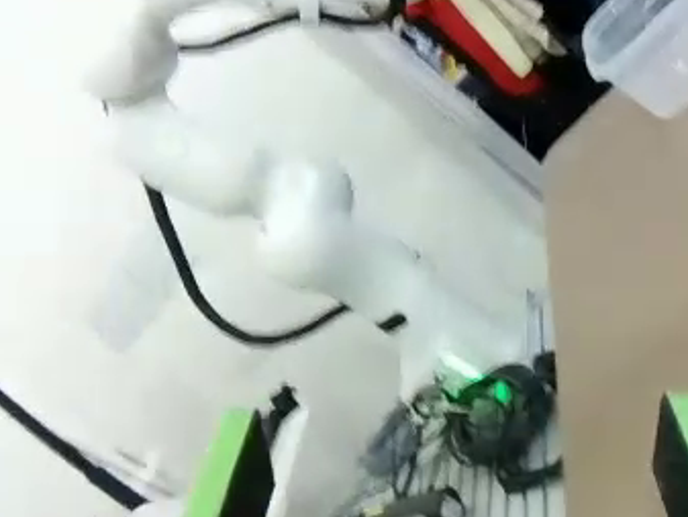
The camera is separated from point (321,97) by 2.0 m.
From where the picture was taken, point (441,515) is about 0.8 m away.
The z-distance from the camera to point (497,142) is 2.3 m.
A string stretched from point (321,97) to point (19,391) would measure 1.8 m.
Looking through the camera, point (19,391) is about 2.8 m away.
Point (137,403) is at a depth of 2.7 m.
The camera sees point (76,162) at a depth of 2.3 m.
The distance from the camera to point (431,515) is 0.9 m.
